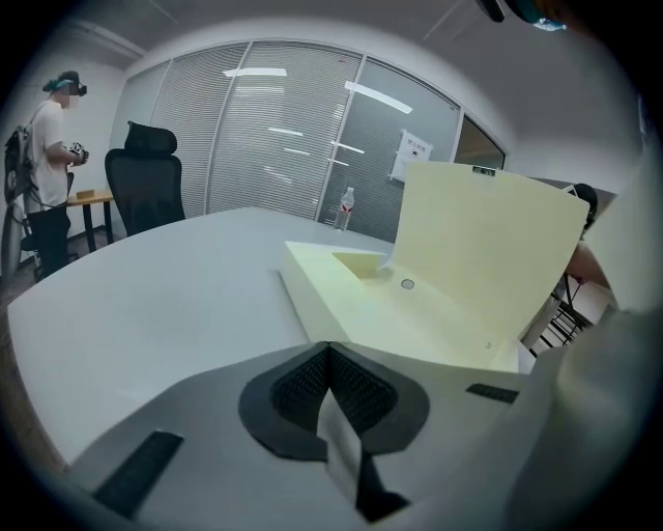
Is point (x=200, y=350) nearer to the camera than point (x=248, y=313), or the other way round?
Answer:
That would be point (x=200, y=350).
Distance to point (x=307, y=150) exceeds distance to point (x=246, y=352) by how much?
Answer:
0.964 m behind.
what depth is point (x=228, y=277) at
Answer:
It's 0.212 m away.
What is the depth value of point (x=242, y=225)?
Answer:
0.456 m from the camera.
